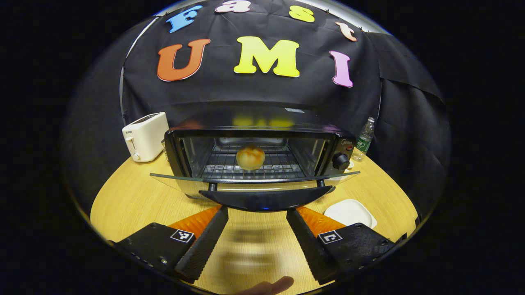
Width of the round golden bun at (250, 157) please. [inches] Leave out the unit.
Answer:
2.4
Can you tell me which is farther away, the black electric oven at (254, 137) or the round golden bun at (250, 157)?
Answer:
round golden bun
